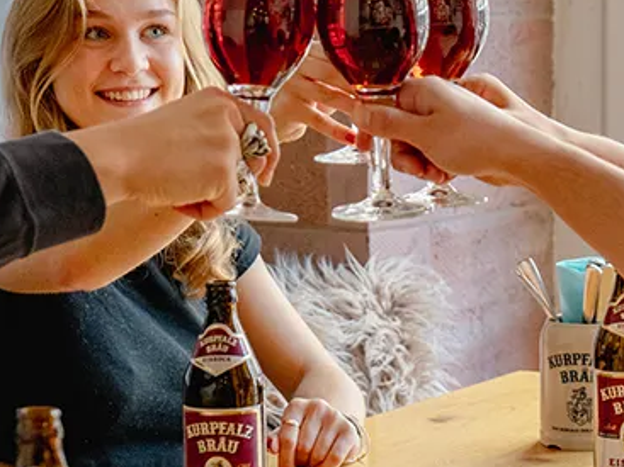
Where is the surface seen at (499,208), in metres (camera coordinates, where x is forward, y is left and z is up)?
(3.37, -0.37, 0.05)

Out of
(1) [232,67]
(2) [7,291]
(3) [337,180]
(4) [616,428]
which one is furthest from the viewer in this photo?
(3) [337,180]

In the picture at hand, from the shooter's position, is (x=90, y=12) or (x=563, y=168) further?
(x=90, y=12)

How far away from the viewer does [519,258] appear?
3.42m

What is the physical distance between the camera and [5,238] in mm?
1244

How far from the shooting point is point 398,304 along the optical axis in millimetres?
2930

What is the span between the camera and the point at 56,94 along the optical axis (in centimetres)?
241

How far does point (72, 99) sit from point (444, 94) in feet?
3.01

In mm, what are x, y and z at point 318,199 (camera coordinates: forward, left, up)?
(3121, -13, 63)

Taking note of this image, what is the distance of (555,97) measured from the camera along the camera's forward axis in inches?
137

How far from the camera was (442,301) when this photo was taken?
301 centimetres

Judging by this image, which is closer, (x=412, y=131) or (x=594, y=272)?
(x=412, y=131)

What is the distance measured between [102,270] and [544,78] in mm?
1805

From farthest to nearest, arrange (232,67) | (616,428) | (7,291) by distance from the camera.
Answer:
(7,291) → (616,428) → (232,67)

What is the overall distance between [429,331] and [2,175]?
177 centimetres

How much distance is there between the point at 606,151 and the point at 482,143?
0.39 meters

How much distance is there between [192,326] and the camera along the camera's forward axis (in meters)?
2.42

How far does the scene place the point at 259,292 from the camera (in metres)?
2.44

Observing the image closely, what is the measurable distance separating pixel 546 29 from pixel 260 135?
214cm

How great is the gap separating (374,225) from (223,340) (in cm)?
144

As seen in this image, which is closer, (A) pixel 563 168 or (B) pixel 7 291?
(A) pixel 563 168

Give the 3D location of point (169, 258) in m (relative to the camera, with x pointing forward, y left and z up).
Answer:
(2.38, 0.20, -0.04)

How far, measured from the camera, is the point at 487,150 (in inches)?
63.9
